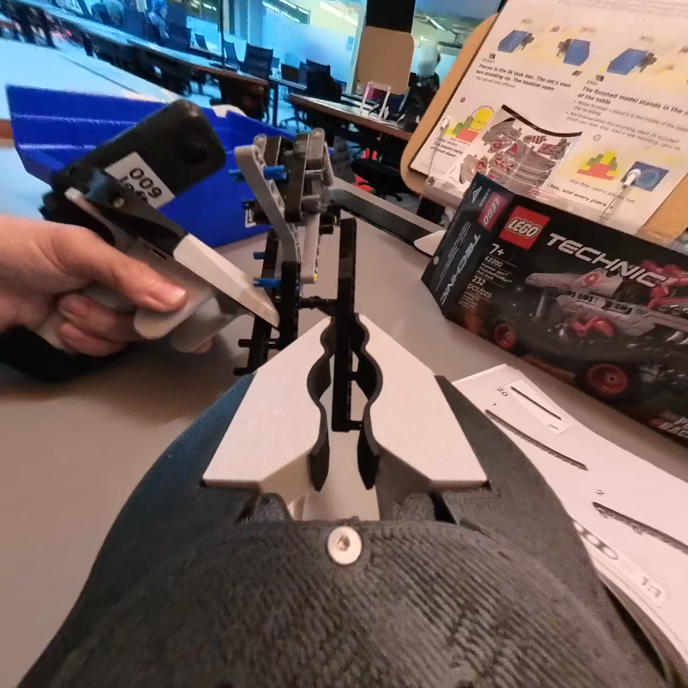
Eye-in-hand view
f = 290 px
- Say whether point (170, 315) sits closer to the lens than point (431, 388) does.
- Nope.
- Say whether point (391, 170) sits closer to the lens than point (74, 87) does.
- Nope.
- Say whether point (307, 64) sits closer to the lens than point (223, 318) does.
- Nope.
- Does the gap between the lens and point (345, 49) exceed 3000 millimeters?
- Yep.
